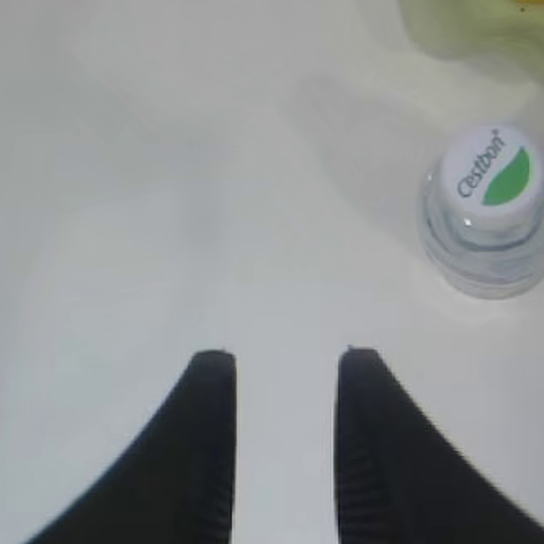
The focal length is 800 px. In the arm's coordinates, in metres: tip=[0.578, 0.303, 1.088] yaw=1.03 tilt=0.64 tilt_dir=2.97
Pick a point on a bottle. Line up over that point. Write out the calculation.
Bottle: at (494, 203)
Where the gripper would land: (432, 390)
Error right in the image: about 0.034 m
Error up in the image: about 0.059 m
Image right, in the arm's axes = (cos(yaw), sin(yaw)) = (cos(1.03), sin(1.03)) = (0.515, 0.857)
Image up, in the arm's axes = (-sin(yaw), cos(yaw)) = (-0.857, 0.515)
Move = error right * image right + error up * image up = 0.034 * (0.515, 0.857) + 0.059 * (-0.857, 0.515) = (-0.033, 0.060) m
Goal = tip + move = (0.578, 0.303) + (-0.033, 0.060) = (0.545, 0.363) m
Length of the move = sqrt((-0.033)^2 + 0.060^2) = 0.068 m
Lined up already (within 0.02 m)? 0.068 >= 0.02, so no
